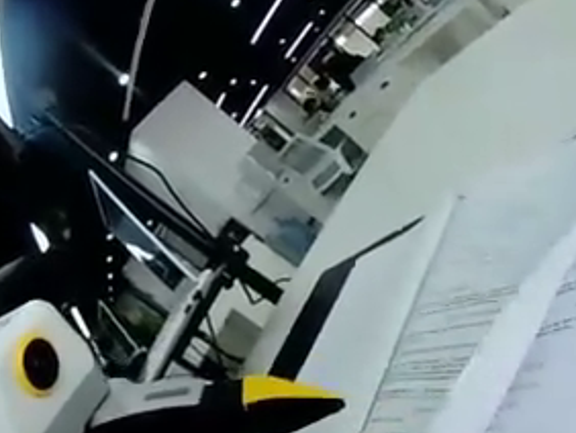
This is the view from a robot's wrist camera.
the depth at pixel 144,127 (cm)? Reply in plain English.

Measured from the camera, pixel 144,127 is 482.6 centimeters away.

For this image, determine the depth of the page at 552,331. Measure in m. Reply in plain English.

The camera is separated from the page at 552,331 by 0.164 meters.

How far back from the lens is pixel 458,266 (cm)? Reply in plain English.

The distance between the lens and pixel 458,266 is 28.0 centimeters.

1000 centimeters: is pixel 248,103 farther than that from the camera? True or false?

false

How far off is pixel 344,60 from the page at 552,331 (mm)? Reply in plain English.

From the page at 552,331 to pixel 344,60 it is 5203 millimeters.

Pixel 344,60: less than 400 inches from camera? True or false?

true

